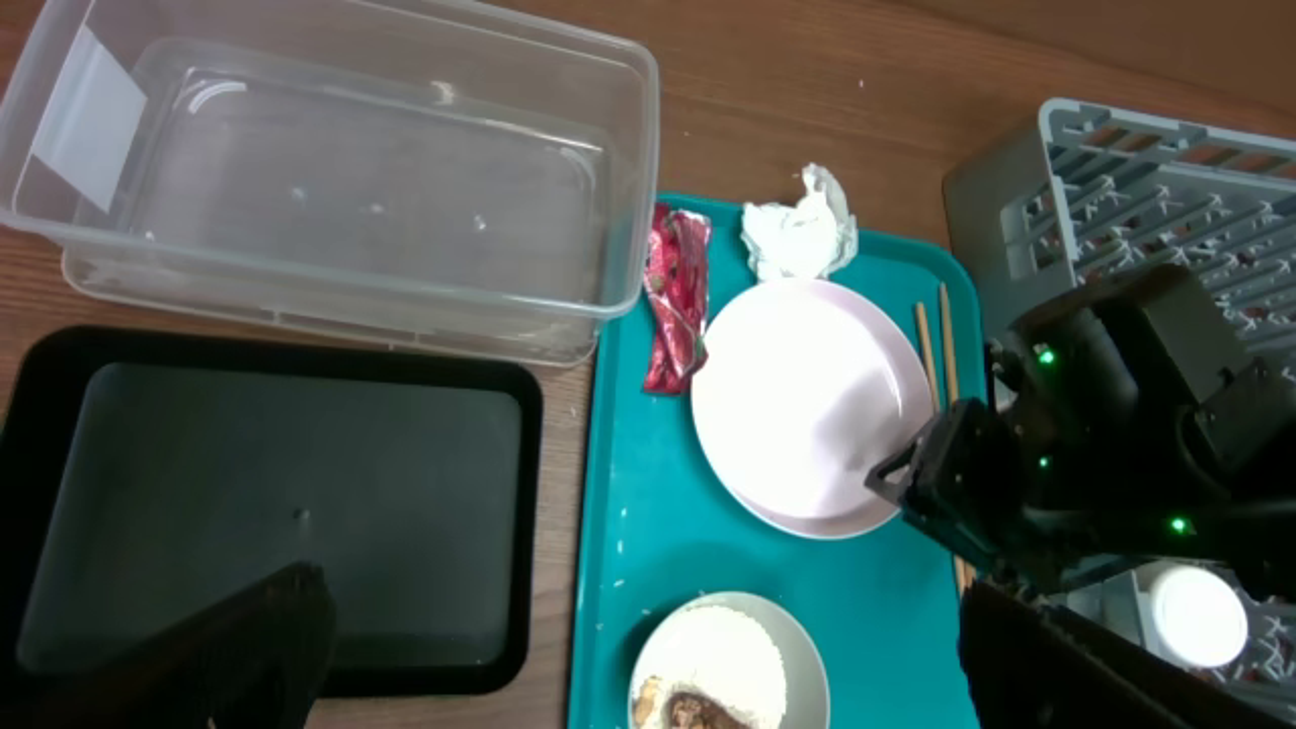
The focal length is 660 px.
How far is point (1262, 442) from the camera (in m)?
0.25
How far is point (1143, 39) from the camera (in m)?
0.70
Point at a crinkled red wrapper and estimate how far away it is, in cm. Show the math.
Location: (681, 229)
Opposite edges: (671, 394), (680, 212)
Apparent span = √((680 − 671)² + (394 − 212)²) = 182 px
Actual span ≈ 12.9 cm
Depth = focal length × actual span ÷ apparent span = 660 × 12.9 ÷ 182 = 46.8 cm
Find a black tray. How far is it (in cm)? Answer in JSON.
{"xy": [227, 456], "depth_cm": 38.1}
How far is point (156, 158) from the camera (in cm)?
41.5
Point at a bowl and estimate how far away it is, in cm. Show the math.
Location: (813, 395)
Opposite edges: (765, 519), (850, 289)
Apparent span = √((850 − 765)² + (519 − 289)²) = 245 px
Actual span ≈ 18.2 cm
Depth = focal length × actual span ÷ apparent span = 660 × 18.2 ÷ 245 = 49.0 cm
